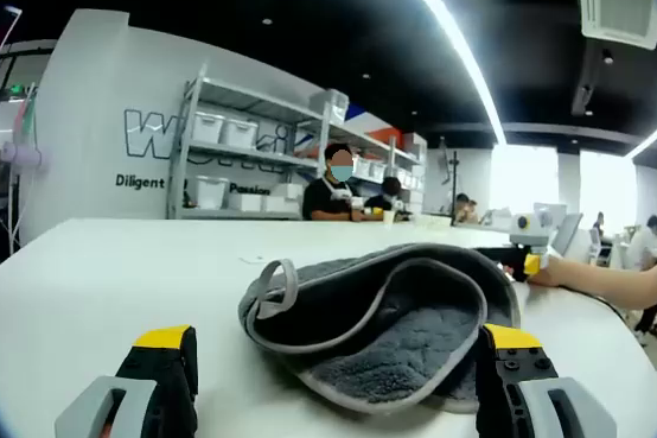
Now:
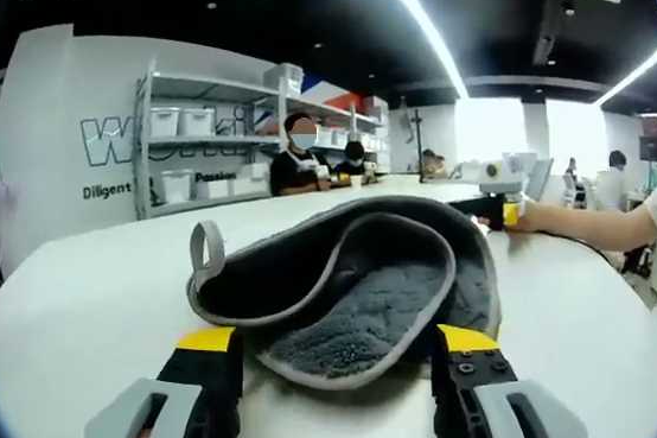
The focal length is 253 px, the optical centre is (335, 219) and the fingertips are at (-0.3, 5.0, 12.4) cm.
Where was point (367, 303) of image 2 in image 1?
[408, 340]
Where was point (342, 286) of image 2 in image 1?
[384, 322]
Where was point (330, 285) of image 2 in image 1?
[374, 320]
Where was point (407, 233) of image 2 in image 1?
[446, 279]
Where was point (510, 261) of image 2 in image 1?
[529, 312]
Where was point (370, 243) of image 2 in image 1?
[412, 285]
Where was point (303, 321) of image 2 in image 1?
[347, 349]
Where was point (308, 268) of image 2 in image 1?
[356, 303]
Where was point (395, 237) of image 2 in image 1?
[435, 282]
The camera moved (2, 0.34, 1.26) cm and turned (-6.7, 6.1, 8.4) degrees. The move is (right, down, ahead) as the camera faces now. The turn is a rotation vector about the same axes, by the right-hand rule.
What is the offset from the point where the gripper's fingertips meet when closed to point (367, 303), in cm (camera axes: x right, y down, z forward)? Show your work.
Match in image 1: (408, 340)
Lens distortion: too large to triangulate
Depth: about 13.1 cm
Right of the camera: about 1.7 cm
Down from the camera: about 4.5 cm
Offset = (right, down, depth) - fingertips = (1.7, 4.5, 13.1) - (-0.3, 5.0, 12.4) = (2.0, -0.5, 0.7) cm
Between the fingers? maybe
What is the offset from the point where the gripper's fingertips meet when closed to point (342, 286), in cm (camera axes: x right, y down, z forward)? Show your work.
Match in image 1: (384, 322)
Lens distortion: too large to triangulate
Depth: about 14.7 cm
Right of the camera = (x - centre x) * depth / focal length = (342 - 335) * 14.7 / 253 = 0.4 cm
Down from the camera = (y - centre y) * depth / focal length = (286 - 219) * 14.7 / 253 = 3.9 cm
Offset = (right, down, depth) - fingertips = (0.4, 3.9, 14.7) - (-0.3, 5.0, 12.4) = (0.7, -1.1, 2.3) cm
Between the fingers? no
